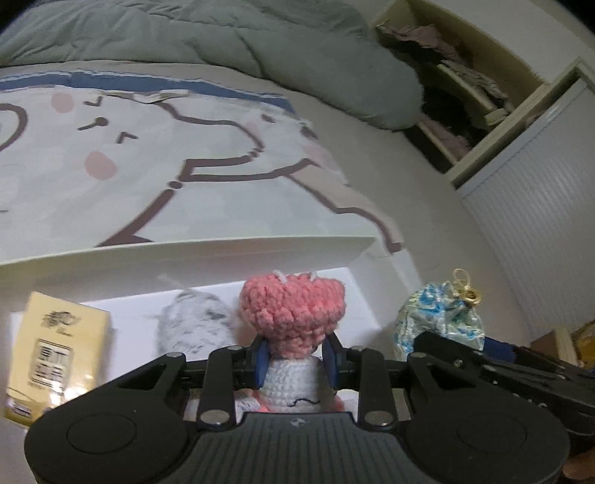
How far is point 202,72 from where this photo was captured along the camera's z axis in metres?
0.408

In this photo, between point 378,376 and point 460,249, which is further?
point 460,249

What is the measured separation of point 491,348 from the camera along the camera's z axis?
0.599 feet

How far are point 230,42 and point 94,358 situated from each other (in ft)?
2.037

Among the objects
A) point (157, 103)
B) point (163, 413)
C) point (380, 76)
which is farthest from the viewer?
point (380, 76)

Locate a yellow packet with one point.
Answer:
[55,346]

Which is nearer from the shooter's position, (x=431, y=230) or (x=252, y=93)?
(x=252, y=93)

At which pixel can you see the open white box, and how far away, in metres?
[185,260], 0.160 metres

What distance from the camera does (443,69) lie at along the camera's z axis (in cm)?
78.2

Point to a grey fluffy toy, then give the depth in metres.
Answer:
(193,328), 0.134 metres

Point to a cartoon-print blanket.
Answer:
(148,156)

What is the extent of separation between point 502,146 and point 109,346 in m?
1.153

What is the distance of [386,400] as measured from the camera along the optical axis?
0.068 m

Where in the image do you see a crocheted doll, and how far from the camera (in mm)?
(292, 317), 121 mm

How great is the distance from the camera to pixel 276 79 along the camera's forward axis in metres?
0.558

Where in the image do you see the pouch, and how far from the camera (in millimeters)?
[439,319], 175 millimeters

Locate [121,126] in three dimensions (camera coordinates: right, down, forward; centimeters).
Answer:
(-19.3, -15.9, 22.8)

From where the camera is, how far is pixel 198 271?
0.175m

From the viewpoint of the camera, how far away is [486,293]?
1.915 feet

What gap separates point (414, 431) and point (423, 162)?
3.314 feet

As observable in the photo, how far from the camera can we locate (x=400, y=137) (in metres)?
0.912

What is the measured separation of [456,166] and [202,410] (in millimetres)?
1079

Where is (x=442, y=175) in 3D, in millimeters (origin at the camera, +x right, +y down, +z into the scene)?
(550, -365, 905)
